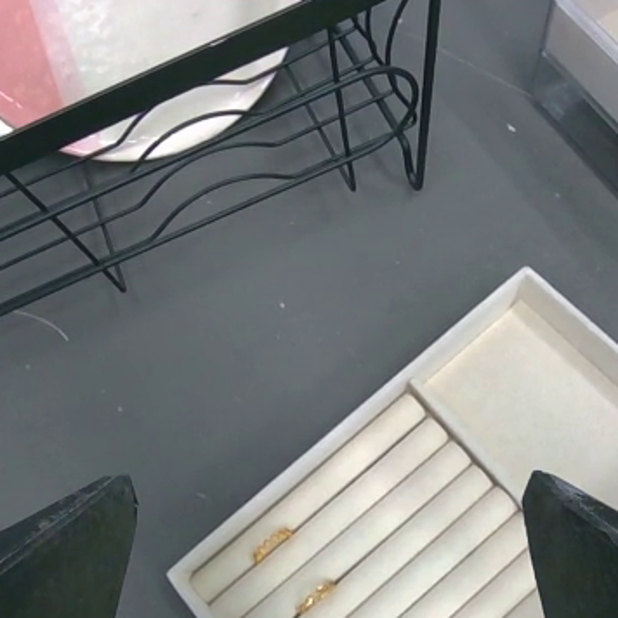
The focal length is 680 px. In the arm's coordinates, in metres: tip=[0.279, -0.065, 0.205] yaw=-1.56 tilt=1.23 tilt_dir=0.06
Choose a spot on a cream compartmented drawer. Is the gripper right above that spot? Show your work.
Cream compartmented drawer: pixel (365, 594)
Going straight down, the gripper lands at: (384, 578)
Offset right in the picture ≈ -0.009 m
Offset up in the picture ≈ -0.007 m
Picture right, in the arm's axes = (cos(yaw), sin(yaw)) = (cos(-1.56), sin(-1.56)) = (0.011, -1.000)
Picture up, in the arm's axes = (-sin(yaw), cos(yaw)) = (1.000, 0.011)
Move = offset right × picture right + offset up × picture up = -0.009 × (0.011, -1.000) + (-0.007) × (1.000, 0.011) = (-0.007, 0.009) m
Goal = tip + move = (0.279, -0.065) + (-0.007, 0.009) = (0.272, -0.056) m
Distance to move = √((-0.007)² + 0.009²) = 0.011 m
Lined up (within 0.02 m)? 0.011 < 0.02, so yes
